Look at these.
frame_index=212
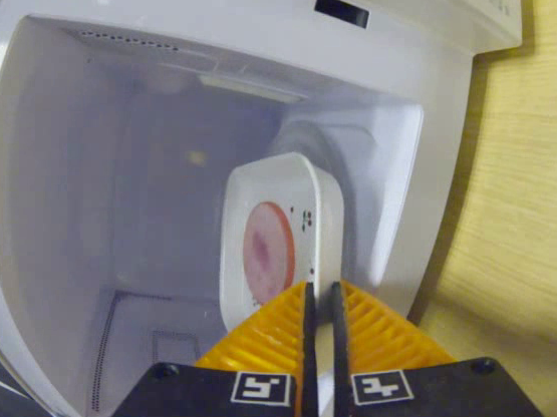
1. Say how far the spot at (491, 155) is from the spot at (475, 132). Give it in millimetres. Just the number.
19
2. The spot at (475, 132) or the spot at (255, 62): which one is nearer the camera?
spot at (255, 62)
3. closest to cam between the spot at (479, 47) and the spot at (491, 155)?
spot at (479, 47)
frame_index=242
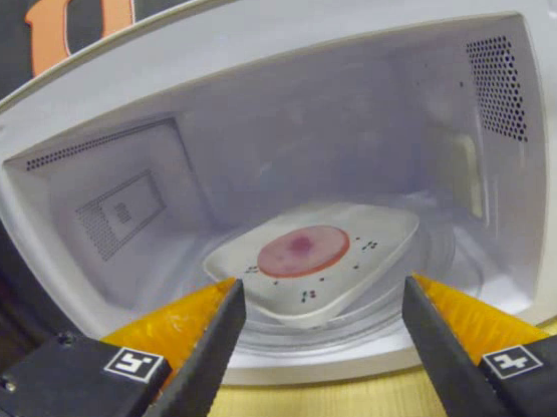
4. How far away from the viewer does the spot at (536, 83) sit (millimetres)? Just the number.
86
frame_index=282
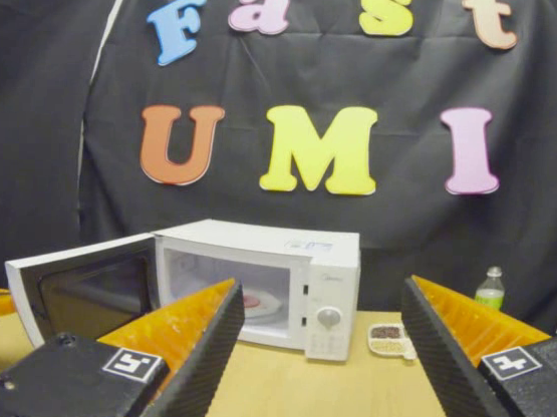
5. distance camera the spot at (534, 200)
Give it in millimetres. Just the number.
709
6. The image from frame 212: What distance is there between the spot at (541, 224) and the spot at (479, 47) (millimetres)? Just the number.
98
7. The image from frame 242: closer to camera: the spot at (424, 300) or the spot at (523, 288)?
spot at (424, 300)
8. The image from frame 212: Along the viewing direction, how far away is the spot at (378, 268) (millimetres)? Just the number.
150
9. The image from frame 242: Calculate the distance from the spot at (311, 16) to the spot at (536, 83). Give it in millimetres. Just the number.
94
